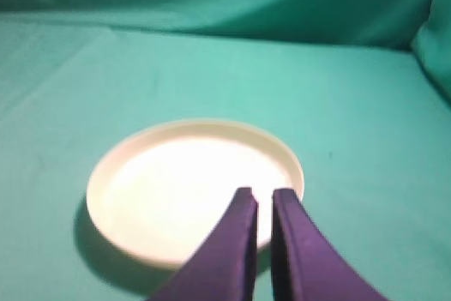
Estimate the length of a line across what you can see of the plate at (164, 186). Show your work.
True span: about 18.0 cm
Edges: (89, 215), (299, 165)
Span in the image = sqrt((299 - 89)^2 + (215 - 165)^2) = 216 px
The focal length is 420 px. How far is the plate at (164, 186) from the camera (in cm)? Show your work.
Depth = focal length * true span / span in the image = 420 * 18.0 / 216 = 35.0 cm
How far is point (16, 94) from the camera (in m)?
0.520
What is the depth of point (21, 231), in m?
0.332
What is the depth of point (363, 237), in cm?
34.1
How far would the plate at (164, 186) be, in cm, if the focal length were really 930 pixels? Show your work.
Depth = focal length * true span / span in the image = 930 * 18.0 / 216 = 77.5 cm
